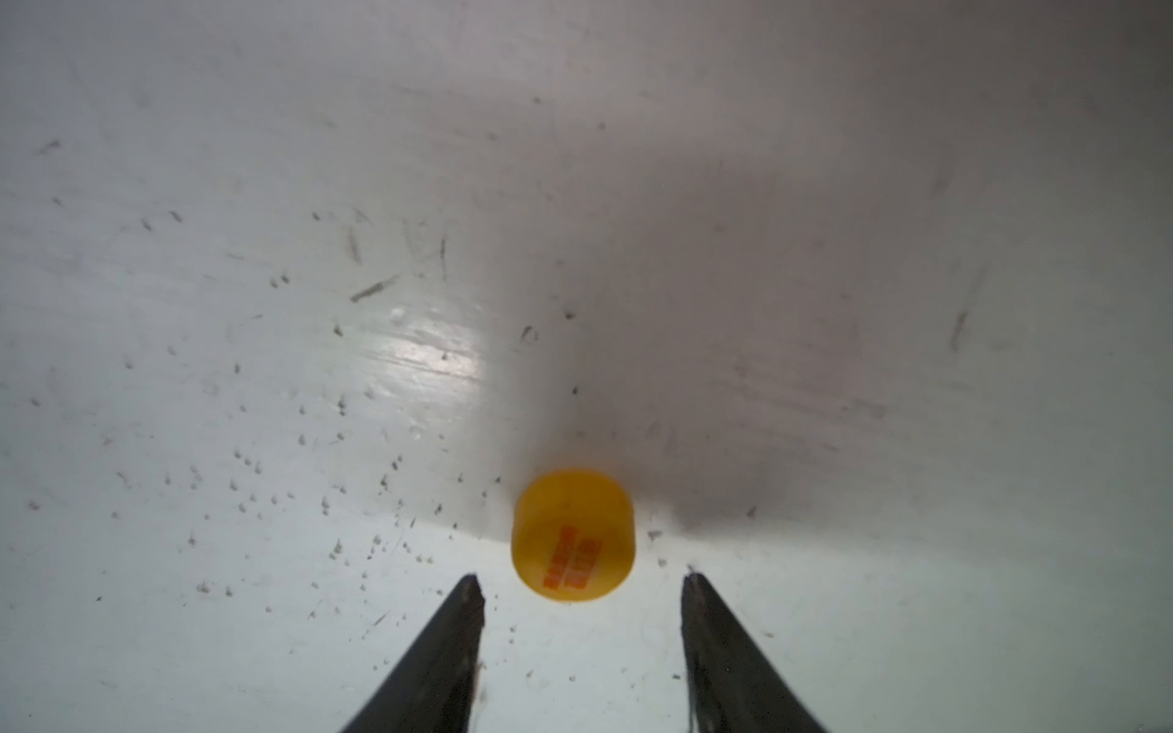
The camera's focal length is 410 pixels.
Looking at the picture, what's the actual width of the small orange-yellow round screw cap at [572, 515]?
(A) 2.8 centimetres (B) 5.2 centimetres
A

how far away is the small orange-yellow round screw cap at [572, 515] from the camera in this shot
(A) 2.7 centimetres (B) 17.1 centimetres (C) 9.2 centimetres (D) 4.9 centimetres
C

